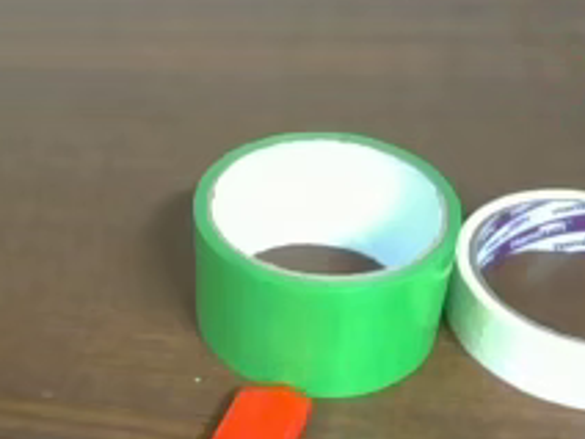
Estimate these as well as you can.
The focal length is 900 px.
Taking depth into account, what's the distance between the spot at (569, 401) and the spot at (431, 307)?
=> Straight line: 0.056 m.
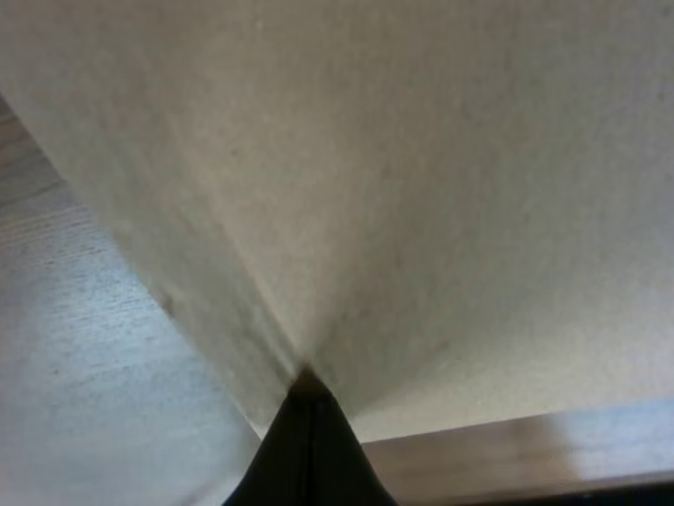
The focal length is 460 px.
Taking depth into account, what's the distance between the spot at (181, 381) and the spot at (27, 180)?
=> Straight line: 0.129 m.
